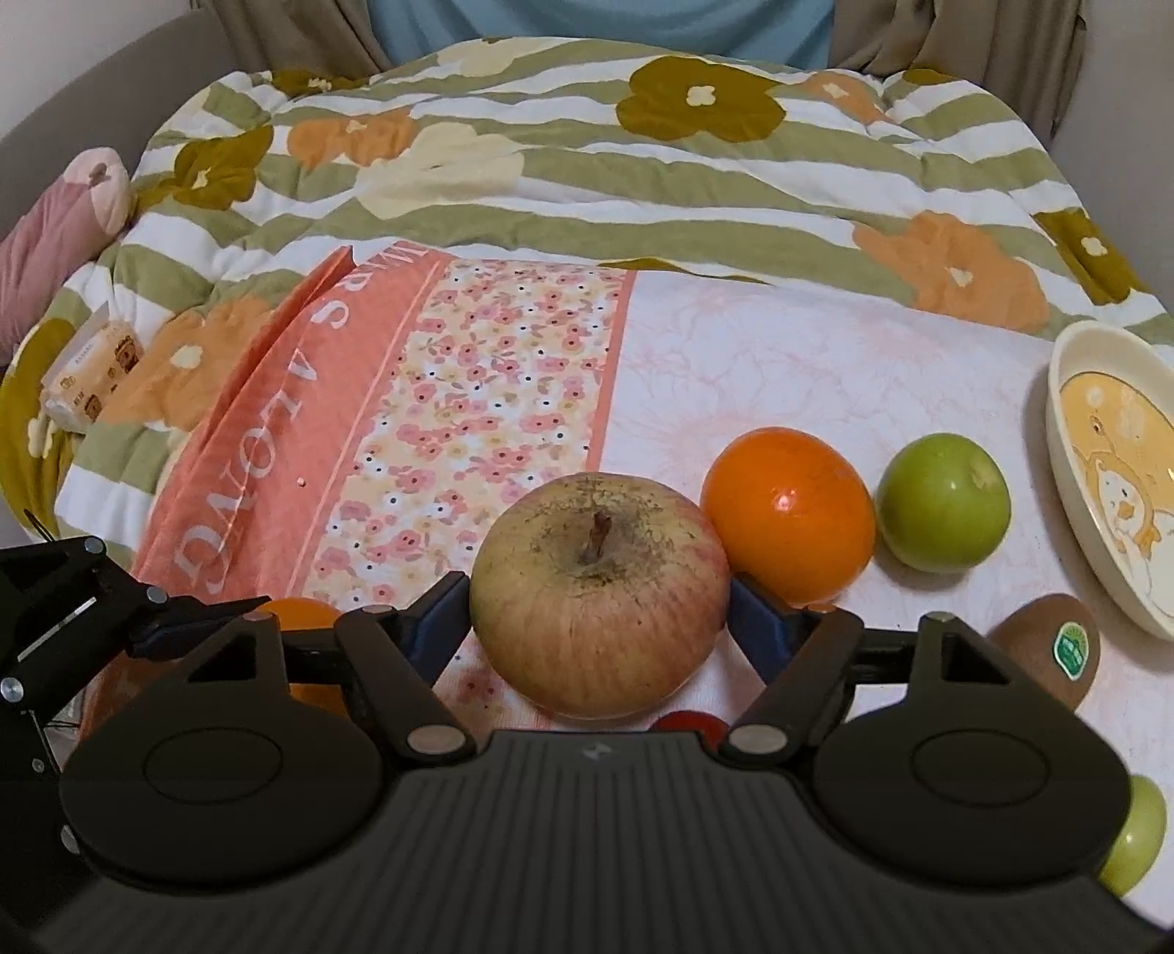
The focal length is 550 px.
[request] Name the side of the kiwi where the apple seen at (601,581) isn't, right or left.
[reply] Right.
[request] On a mirror-reversed display of this view, which side of the apple would the kiwi show up on, right or left?
[reply] Left.
